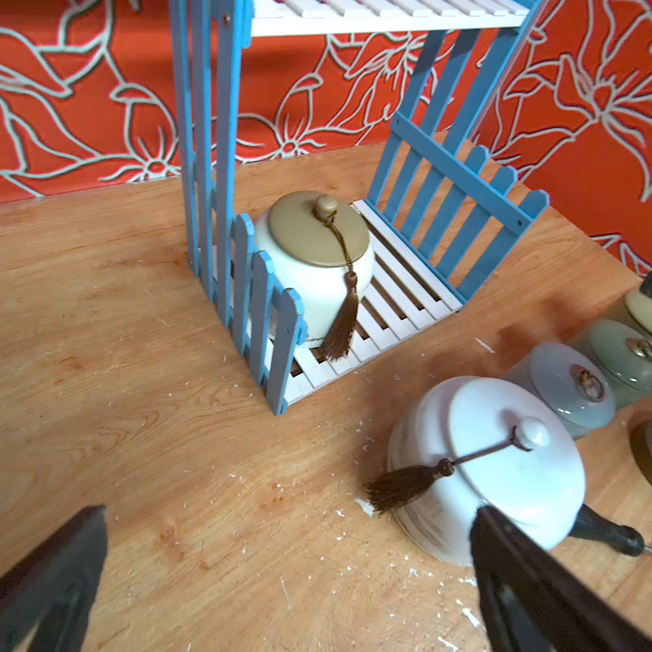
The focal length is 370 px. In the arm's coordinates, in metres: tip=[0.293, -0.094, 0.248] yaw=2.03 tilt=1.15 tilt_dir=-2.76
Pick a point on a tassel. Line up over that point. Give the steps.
Tassel: at (406, 483)
Spot straight below the gripper: (234, 592)
Offset right in the image ≈ 0.116 m
Offset up in the image ≈ 0.056 m
Image right, in the arm's axes = (cos(yaw), sin(yaw)) = (cos(2.03), sin(2.03)) = (-0.443, 0.896)
Image up, in the arm's axes = (-sin(yaw), cos(yaw)) = (-0.896, -0.443)
Move = offset right × image right + offset up × image up = 0.116 × (-0.443, 0.896) + 0.056 × (-0.896, -0.443) = (-0.102, 0.079) m
New position = tip + move = (0.293, -0.094) + (-0.102, 0.079) = (0.191, -0.015) m
Distance to move = √((-0.102)² + 0.079²) = 0.129 m
Lined up already (within 0.02 m)? 0.129 ≥ 0.02, so no
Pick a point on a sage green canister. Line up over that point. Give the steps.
Sage green canister: at (624, 354)
Spot straight below the gripper: (234, 592)
Offset right in the image ≈ 0.364 m
Offset up in the image ≈ 0.176 m
Image right, in the arm's axes = (cos(yaw), sin(yaw)) = (cos(2.03), sin(2.03)) = (-0.443, 0.896)
Image up, in the arm's axes = (-sin(yaw), cos(yaw)) = (-0.896, -0.443)
Move = offset right × image right + offset up × image up = 0.364 × (-0.443, 0.896) + 0.176 × (-0.896, -0.443) = (-0.319, 0.248) m
New position = tip + move = (0.293, -0.094) + (-0.319, 0.248) = (-0.026, 0.154) m
Distance to move = √((-0.319)² + 0.248²) = 0.404 m
Lined up already (within 0.02 m)? 0.404 ≥ 0.02, so no
